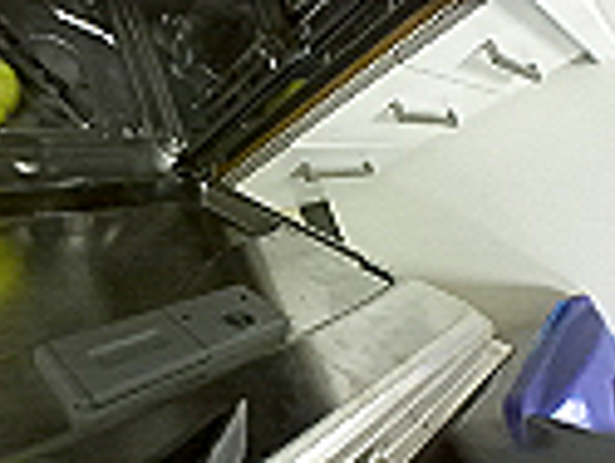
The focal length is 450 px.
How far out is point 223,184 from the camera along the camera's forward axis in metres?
0.82

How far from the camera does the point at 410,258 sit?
1.15m

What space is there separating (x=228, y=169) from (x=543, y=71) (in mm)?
635

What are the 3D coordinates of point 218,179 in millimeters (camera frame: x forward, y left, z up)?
(870, 173, 101)

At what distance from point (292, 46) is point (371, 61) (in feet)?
0.43

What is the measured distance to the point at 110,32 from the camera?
0.91 meters

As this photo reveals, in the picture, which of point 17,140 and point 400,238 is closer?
point 17,140

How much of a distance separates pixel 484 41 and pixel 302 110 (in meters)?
0.29

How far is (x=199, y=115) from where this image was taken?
89.2 cm

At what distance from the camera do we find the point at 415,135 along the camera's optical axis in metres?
0.98

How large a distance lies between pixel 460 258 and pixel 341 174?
1.149 ft

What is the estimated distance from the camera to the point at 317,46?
0.68 meters

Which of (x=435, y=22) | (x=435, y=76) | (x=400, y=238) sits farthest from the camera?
(x=400, y=238)

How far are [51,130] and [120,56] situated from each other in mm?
244

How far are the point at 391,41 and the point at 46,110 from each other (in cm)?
59.3

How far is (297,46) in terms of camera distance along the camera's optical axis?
68.9 cm

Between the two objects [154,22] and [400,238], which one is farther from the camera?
[400,238]

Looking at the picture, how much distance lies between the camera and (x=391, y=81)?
674 mm

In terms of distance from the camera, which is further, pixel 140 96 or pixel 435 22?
pixel 140 96

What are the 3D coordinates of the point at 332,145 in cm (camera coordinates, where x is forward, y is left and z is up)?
(84.7, -4.6, 16.3)

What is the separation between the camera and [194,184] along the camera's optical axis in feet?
2.72

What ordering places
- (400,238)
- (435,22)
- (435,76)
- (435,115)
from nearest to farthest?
(435,22), (435,76), (435,115), (400,238)

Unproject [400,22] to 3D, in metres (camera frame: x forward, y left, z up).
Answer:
(0.604, -0.126, 0.283)
